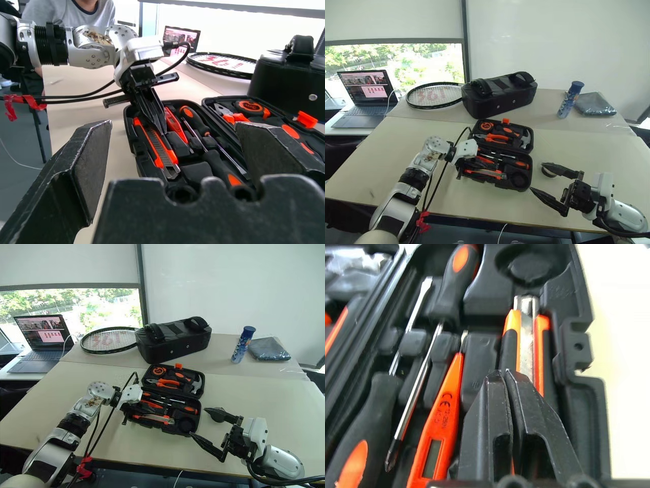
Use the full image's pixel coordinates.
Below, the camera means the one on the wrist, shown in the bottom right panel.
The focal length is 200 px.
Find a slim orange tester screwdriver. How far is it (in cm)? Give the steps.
Position in the image: (439, 422)
Endpoints: (427, 418), (458, 427)
Size in the image = sqrt((458 - 427)^2 + (427 - 418)^2) = 32 px
Real size ≈ 1.7 cm
Distance = focal length * real size / size in the image = 200 * 1.7 / 32 = 10.6 cm
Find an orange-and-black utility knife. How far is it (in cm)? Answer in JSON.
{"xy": [525, 345], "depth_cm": 12.2}
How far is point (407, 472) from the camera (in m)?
0.101
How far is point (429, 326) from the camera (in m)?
0.147
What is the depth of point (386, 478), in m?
0.100
